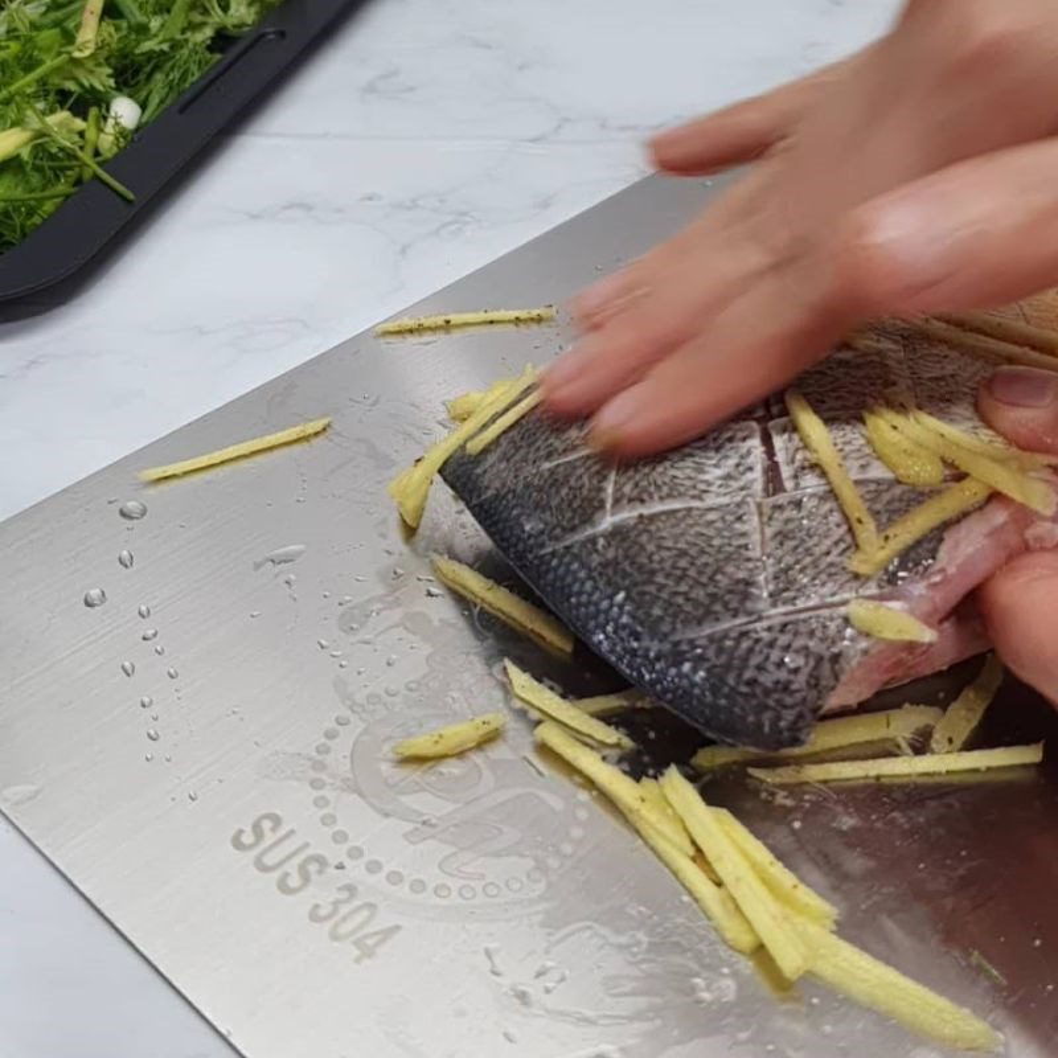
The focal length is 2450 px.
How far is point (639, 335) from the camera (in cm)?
54.5
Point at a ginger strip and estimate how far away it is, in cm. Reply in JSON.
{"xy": [902, 766], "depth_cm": 52.5}
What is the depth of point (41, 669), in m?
0.56
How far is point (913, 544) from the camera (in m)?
0.51
